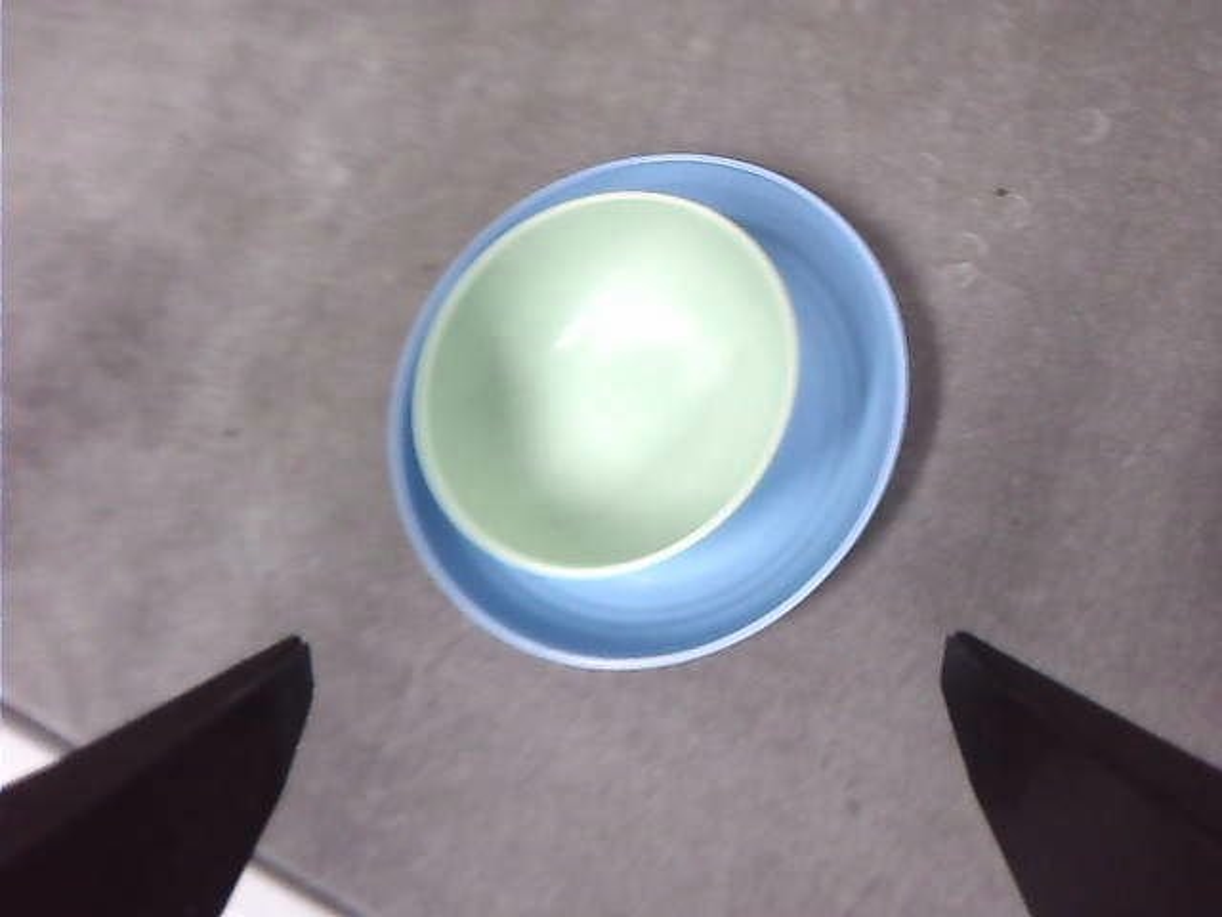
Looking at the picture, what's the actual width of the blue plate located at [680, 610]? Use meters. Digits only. 0.199
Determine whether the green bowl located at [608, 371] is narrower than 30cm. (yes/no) yes
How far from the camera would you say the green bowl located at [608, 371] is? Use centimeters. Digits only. 35.3
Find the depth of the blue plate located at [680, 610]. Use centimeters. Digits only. 31.5
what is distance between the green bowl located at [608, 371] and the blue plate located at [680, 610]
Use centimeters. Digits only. 10.3
